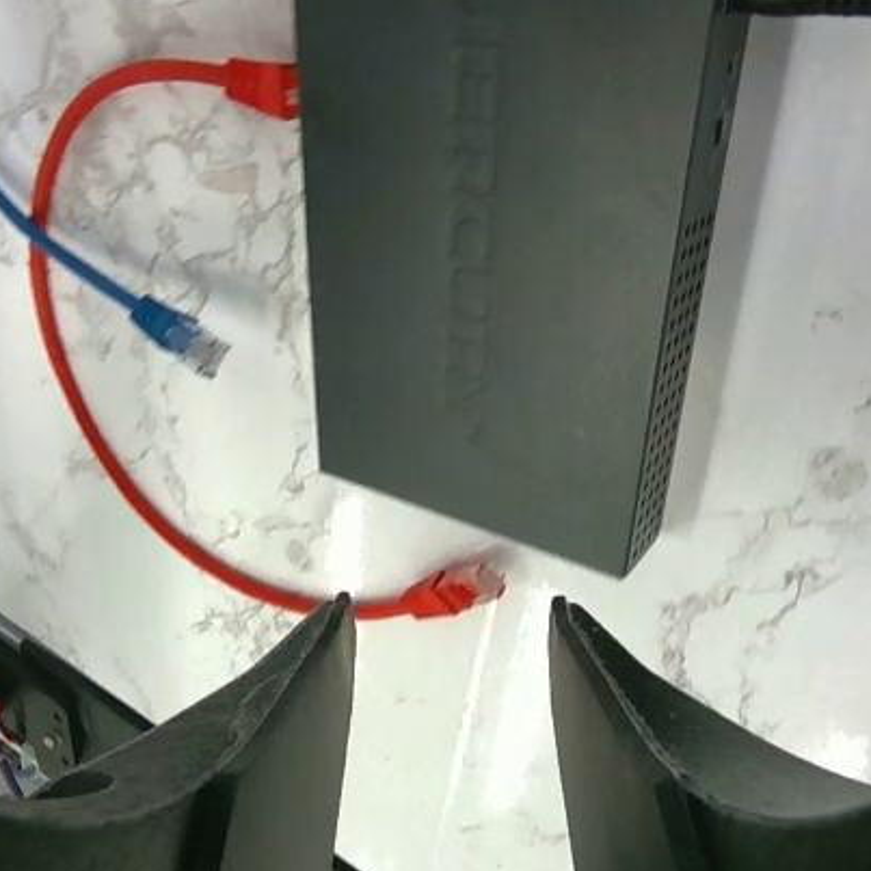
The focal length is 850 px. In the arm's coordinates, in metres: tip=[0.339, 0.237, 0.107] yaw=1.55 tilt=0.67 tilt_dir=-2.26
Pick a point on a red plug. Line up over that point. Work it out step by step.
Red plug: at (262, 85)
Going straight down, the gripper lands at: (605, 475)
Gap right in the image ≈ -0.104 m
Gap up in the image ≈ 0.084 m
Image right, in the arm's axes = (cos(yaw), sin(yaw)) = (cos(1.55), sin(1.55)) = (0.021, 1.000)
Image up, in the arm's axes = (-sin(yaw), cos(yaw)) = (-1.000, 0.021)
Move = gap right * image right + gap up * image up = -0.104 * (0.021, 1.000) + 0.084 * (-1.000, 0.021) = (-0.086, -0.102) m
Goal = tip + move = (0.339, 0.237) + (-0.086, -0.102) = (0.253, 0.135) m
Distance to move = sqrt((-0.086)^2 + (-0.102)^2) = 0.133 m
Already lined up (within 0.02 m)? 0.133 >= 0.02, so no
